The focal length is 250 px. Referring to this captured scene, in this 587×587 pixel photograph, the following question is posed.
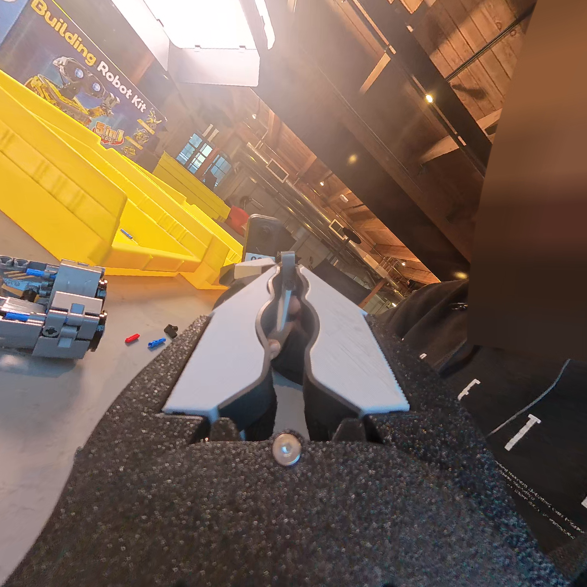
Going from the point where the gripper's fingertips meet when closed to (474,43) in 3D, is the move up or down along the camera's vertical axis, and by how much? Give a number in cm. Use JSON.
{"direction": "up", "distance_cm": 226.1}

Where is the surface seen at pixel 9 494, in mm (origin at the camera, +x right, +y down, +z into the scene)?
(-122, 86, 106)

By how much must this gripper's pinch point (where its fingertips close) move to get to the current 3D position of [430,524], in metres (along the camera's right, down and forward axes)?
(0.024, 0.054, -0.110)

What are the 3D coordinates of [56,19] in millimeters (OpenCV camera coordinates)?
(-366, -424, 381)

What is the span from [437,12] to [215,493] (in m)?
3.567

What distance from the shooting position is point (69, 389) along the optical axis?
0.159 m

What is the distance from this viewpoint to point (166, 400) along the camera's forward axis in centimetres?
6.6

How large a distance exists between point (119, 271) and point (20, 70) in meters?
0.399

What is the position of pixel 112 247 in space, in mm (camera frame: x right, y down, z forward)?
(-180, -46, 245)

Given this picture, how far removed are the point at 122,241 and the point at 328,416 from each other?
458 millimetres

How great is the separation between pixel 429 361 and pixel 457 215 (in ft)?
15.065

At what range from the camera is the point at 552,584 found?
39mm

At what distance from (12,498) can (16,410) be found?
45 mm

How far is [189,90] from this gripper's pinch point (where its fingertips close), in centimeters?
73.9

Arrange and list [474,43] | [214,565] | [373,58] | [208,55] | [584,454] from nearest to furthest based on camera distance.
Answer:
[214,565]
[584,454]
[208,55]
[474,43]
[373,58]

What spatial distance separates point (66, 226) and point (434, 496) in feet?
1.115

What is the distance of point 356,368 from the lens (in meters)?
0.075

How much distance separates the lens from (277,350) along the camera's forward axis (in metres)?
0.288

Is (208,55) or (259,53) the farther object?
(208,55)

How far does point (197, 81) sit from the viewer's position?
1.902 ft

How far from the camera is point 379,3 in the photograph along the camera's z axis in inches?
86.13

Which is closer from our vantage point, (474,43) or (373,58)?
(474,43)

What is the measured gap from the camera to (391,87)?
301.6cm

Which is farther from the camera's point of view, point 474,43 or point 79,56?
point 474,43

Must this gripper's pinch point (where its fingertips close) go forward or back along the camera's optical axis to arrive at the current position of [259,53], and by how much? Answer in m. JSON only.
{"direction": "forward", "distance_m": 0.323}

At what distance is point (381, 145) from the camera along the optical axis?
3.614 metres

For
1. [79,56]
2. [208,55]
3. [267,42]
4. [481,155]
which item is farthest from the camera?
[481,155]
